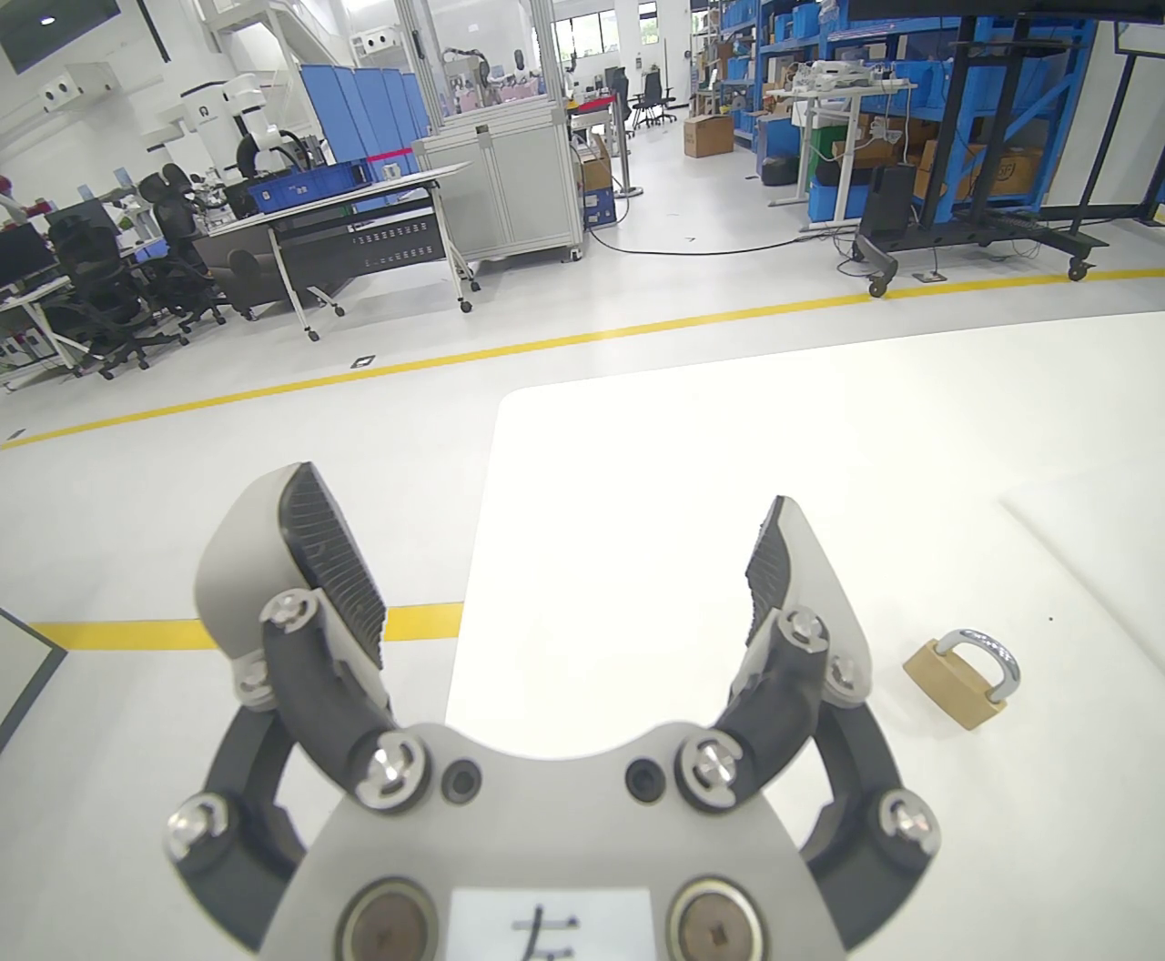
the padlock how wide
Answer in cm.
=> about 4.5 cm
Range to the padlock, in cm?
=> about 21.8 cm
